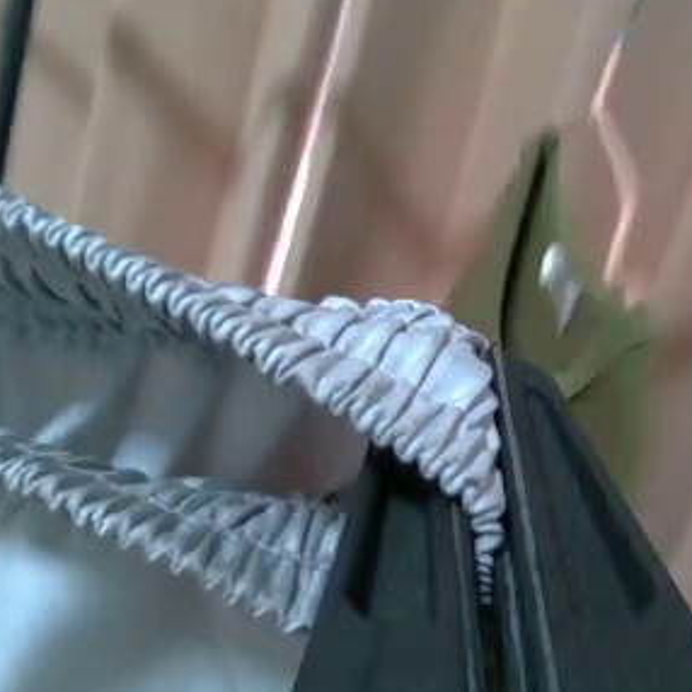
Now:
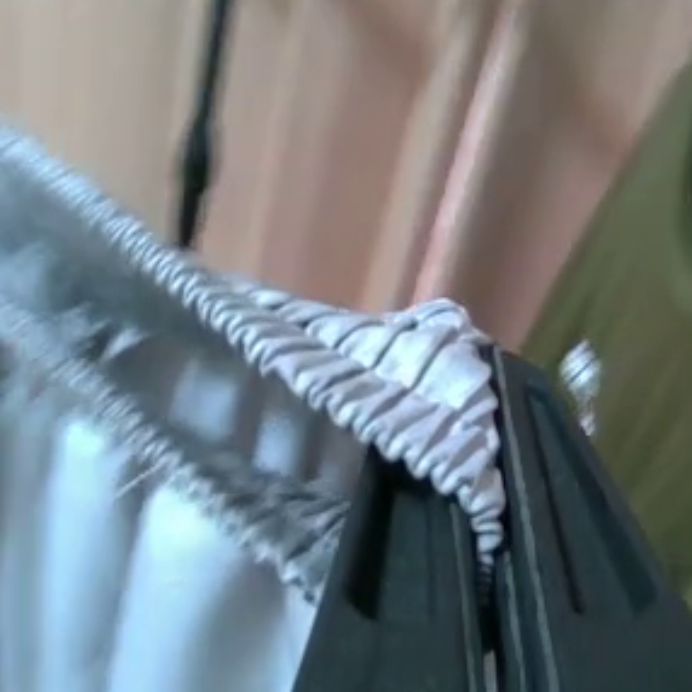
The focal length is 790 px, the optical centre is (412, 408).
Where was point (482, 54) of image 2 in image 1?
[295, 148]
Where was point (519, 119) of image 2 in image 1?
[335, 215]
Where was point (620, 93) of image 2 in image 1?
[436, 193]
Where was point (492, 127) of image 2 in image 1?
[307, 221]
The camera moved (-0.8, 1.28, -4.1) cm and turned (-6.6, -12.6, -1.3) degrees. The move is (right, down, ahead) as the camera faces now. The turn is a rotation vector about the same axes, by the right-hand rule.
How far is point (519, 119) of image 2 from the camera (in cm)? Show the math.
Match in image 1: (335, 215)
Lens distortion: small
Corrected for the turn = (335, 215) rotated by (6.6, 12.6, 1.3) degrees = (516, 114)
Disparity in y = 114 - 119 = -5 px, too small to triangulate
Estimated depth ≈ 60.5 cm
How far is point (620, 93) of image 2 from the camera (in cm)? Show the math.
Match in image 1: (436, 193)
Lens distortion: small
Corrected for the turn = (436, 193) rotated by (6.6, 12.6, 1.3) degrees = (625, 85)
Disparity in y = 85 - 93 = -8 px, too small to triangulate
Estimated depth ≈ 56.3 cm
